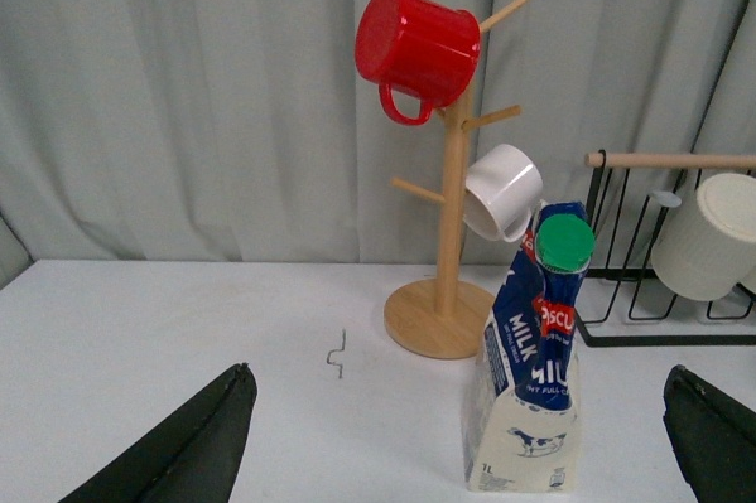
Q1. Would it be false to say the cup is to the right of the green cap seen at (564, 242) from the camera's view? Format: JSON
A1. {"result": "yes"}

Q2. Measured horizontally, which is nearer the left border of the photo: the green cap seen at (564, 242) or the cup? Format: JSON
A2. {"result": "the cup"}

